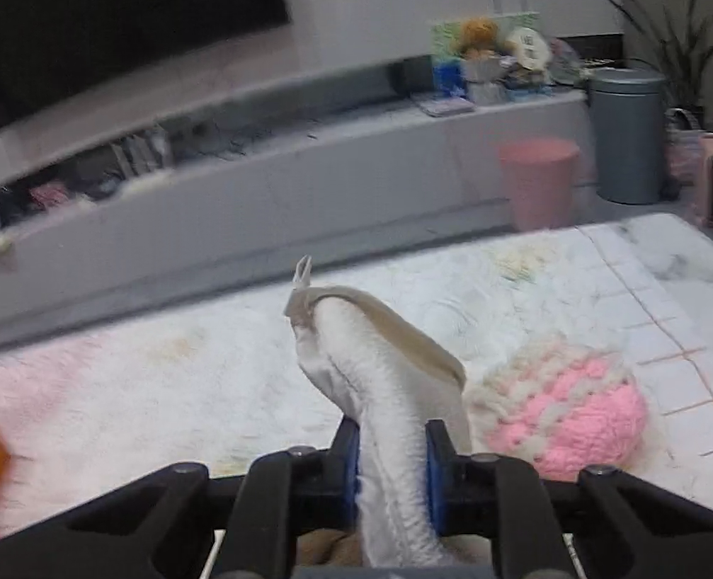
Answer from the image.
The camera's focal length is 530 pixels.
The distance from the camera to pixel column 629, row 74 is 1.31 m.
From where the picture was taken, pixel column 626, row 112 is about 1.31 m away.
Looking through the camera, pixel column 17, row 390 is about 0.46 m away.
